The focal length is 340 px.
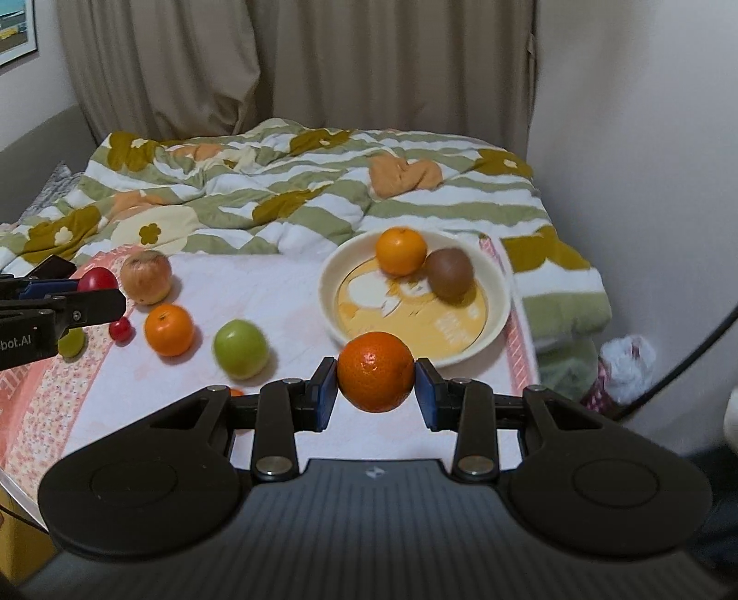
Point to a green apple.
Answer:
[240, 350]

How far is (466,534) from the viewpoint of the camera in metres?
0.040

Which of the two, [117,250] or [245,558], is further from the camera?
[117,250]

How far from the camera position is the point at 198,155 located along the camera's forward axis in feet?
3.391

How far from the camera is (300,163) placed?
1.023 metres

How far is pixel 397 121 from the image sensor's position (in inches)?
52.85

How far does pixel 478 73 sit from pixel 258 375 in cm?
139.1

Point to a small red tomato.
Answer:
(122, 331)

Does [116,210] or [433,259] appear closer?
[433,259]

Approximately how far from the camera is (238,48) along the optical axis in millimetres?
1017

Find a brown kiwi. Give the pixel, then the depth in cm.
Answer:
(449, 273), 35.0 cm

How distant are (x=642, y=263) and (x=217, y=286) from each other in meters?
0.826

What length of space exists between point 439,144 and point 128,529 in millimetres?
1272

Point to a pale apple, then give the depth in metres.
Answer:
(147, 277), 0.339 metres

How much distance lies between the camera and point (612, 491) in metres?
0.041

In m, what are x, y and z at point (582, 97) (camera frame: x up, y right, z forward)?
(0.549, 0.607, 0.757)

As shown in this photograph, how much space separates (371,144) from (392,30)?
0.510 meters

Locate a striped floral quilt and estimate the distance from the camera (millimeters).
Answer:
(300,185), 931 millimeters

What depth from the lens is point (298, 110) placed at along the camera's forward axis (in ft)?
4.345

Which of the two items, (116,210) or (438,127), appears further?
(438,127)

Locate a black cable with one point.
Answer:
(692, 356)

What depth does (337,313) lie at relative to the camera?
352 mm

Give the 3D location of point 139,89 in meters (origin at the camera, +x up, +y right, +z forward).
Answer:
(0.899, -1.068, 1.107)
